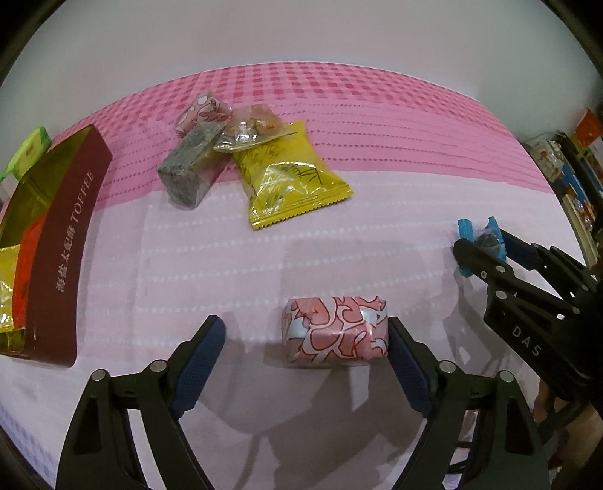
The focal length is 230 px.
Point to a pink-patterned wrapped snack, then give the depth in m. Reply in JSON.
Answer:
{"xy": [335, 332], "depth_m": 0.098}

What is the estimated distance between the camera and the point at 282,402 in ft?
0.338

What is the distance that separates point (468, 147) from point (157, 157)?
0.362 meters

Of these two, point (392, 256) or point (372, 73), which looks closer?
point (392, 256)

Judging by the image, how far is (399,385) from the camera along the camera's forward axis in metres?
0.109

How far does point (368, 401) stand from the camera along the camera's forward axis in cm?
10.5

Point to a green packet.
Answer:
[26, 150]

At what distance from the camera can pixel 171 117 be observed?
207mm

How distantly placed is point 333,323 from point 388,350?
33 millimetres

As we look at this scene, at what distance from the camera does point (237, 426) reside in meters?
0.094

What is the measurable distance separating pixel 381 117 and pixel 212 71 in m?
0.291

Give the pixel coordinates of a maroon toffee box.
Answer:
(63, 245)

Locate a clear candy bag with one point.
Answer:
[252, 124]

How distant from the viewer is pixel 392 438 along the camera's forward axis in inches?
3.70

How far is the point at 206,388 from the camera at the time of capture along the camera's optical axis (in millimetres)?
102

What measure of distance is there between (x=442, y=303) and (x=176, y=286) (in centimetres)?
17.0

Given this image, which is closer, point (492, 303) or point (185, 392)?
point (185, 392)

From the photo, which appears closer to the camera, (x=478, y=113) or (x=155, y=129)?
(x=155, y=129)

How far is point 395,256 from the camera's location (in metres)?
0.144

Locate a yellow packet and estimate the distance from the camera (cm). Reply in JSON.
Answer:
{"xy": [290, 176], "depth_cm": 14.9}

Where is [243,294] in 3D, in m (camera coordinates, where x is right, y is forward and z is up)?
(-0.033, 0.128, -0.023)

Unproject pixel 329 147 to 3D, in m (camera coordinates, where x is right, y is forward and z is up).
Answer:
(0.024, 0.187, 0.094)

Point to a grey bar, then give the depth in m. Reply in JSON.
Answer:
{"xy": [192, 166], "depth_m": 0.127}
